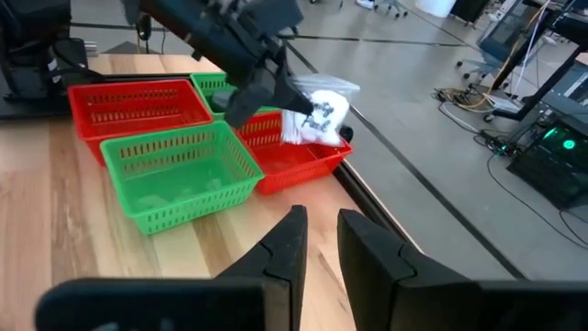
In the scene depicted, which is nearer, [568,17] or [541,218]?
[541,218]

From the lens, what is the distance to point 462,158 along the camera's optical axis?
235.8 cm

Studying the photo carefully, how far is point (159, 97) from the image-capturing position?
44.4cm

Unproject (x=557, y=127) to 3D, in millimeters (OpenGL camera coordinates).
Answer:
(1920, 289, -2154)

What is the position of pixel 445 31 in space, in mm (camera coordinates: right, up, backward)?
(2677, 2395, -5237)

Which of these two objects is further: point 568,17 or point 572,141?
point 568,17

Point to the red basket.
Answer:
(299, 157)

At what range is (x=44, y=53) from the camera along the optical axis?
1.228 ft

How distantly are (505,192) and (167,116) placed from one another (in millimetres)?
2443

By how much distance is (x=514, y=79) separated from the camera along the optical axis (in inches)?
128.67

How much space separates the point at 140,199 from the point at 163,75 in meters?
0.27

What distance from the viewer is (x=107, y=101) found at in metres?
0.41

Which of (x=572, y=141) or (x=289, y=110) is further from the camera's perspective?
(x=572, y=141)

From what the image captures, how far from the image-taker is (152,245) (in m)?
0.32

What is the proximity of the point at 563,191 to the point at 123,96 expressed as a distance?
2.82 meters

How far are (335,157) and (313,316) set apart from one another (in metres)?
0.20

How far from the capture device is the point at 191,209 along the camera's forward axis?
1.072 feet

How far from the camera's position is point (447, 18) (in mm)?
5912
